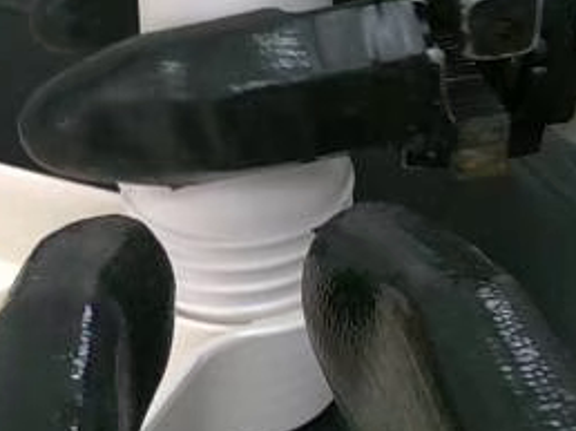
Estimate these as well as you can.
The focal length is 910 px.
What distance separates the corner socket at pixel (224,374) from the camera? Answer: About 0.197 metres.
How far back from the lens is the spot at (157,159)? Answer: About 0.154 metres.
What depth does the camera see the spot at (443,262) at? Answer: About 0.081 metres.
